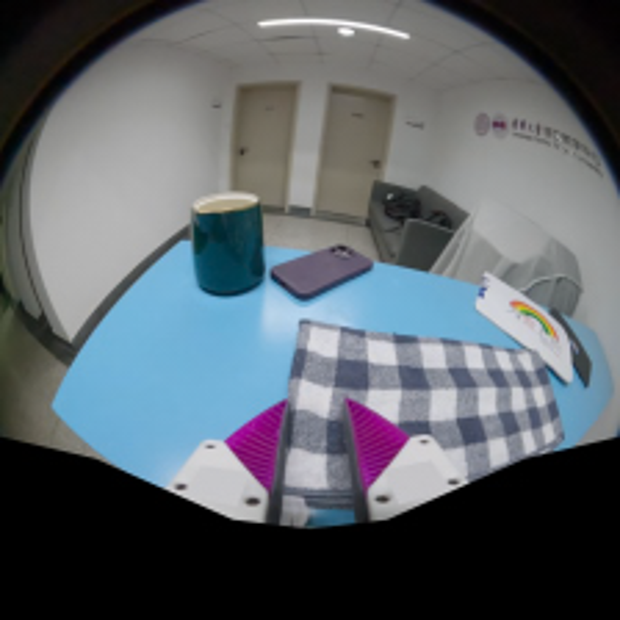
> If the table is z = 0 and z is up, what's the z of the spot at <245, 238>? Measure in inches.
3.0 inches
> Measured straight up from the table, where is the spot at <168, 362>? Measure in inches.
0.0 inches
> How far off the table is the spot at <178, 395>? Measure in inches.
0.0 inches
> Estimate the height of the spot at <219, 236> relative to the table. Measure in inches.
3.4 inches
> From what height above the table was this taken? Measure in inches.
7.5 inches
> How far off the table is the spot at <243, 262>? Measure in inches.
1.8 inches
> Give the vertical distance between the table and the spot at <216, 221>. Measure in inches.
4.0 inches
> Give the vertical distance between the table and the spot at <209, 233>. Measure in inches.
3.5 inches
